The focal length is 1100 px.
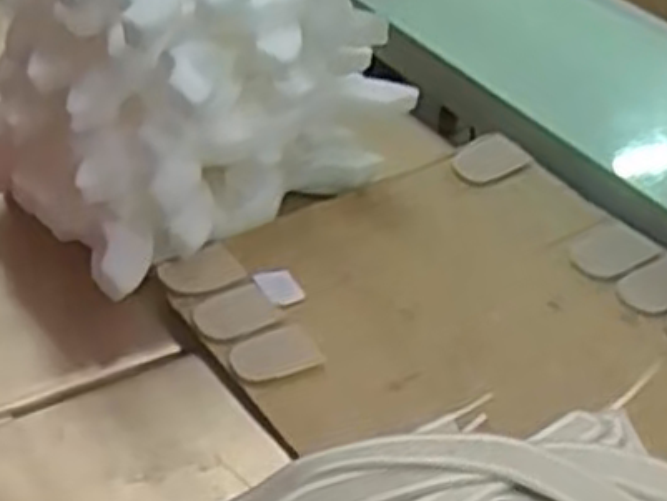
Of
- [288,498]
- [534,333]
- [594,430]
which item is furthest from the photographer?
[534,333]

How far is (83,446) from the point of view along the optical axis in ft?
1.724

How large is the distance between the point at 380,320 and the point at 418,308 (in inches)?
0.97

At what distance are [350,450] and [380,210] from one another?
0.679ft

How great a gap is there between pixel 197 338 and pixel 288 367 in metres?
0.055

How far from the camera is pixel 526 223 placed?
0.678m

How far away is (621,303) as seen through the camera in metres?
0.627

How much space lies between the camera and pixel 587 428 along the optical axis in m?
0.546

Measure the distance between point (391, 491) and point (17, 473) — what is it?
17.4 centimetres

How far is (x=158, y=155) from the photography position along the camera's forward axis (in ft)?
1.903

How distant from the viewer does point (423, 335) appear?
59.8cm

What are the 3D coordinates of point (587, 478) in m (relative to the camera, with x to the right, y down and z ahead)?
(0.116, 0.105, 0.524)

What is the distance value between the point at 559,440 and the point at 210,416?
0.169 metres

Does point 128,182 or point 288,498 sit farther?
point 128,182

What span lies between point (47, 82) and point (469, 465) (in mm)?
315

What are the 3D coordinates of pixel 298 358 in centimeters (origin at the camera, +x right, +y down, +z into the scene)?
(-1.9, 5.6, 57.5)

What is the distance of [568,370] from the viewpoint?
1.901 feet

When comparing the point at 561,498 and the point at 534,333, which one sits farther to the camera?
the point at 534,333

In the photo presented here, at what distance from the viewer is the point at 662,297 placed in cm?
62.9

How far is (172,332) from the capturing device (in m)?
0.596

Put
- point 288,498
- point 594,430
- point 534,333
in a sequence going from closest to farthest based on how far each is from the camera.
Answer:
1. point 288,498
2. point 594,430
3. point 534,333

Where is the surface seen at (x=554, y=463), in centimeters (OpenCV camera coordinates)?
(10.2, 9.9, 52.7)

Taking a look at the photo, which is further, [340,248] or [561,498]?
[340,248]
